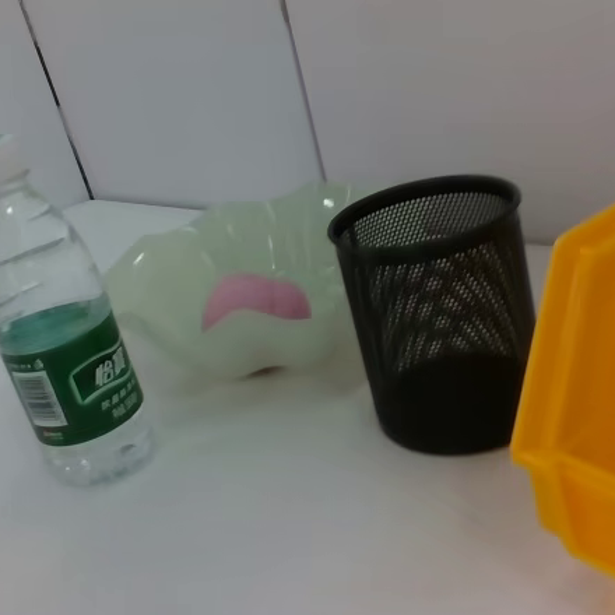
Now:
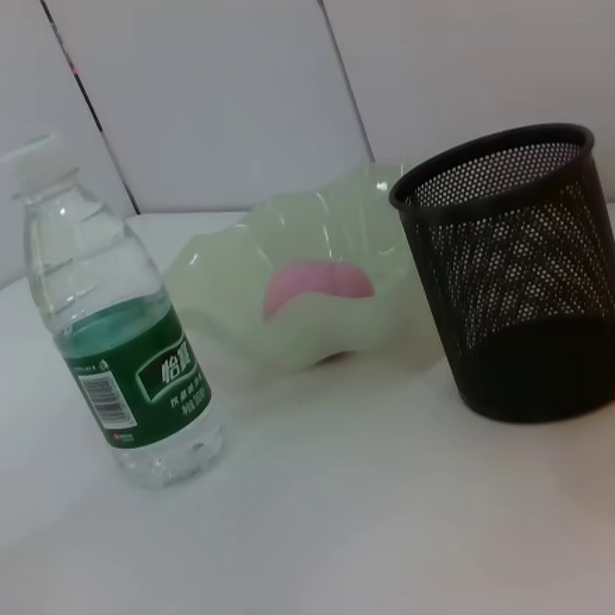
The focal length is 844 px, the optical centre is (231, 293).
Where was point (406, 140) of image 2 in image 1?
[356, 161]
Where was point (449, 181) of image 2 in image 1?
[386, 217]
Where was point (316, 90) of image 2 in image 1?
[275, 101]
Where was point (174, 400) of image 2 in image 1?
[105, 403]
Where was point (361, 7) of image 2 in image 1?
[325, 28]
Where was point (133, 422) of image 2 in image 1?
[63, 421]
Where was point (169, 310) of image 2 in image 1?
[108, 316]
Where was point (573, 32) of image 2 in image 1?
[521, 80]
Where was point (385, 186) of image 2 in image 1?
[331, 204]
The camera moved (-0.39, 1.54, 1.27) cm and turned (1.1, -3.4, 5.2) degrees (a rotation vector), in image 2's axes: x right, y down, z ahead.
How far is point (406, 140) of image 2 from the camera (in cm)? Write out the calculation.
In image 1: (356, 161)
Lens distortion: small
With the camera's turn undone = (356, 161) rotated by (-1.1, 3.4, -5.2) degrees = (395, 163)
Shift in y = 163 - 140 = 23 px
Pixels from centre = 163 - 293 = -130 px
Depth = (focal length × move down - pixels from centre × move ahead) / shift = (844 × 1.54 - (-130) × 1.27) / 23 = (1299.76 - (-165.1)) / 23 = 1464.86 / 23 = 63.7 cm
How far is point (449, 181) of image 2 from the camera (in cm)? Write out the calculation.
In image 1: (386, 217)
Lens distortion: small
With the camera's turn undone = (386, 217) rotated by (-1.1, 3.4, -5.2) degrees = (431, 216)
Shift in y = 216 - 181 = 35 px
Pixels from centre = 216 - 293 = -77 px
Depth = (focal length × move down - pixels from centre × move ahead) / shift = (844 × 1.54 - (-77) × 1.27) / 35 = (1299.76 - (-97.79)) / 35 = 1397.55 / 35 = 39.9 cm
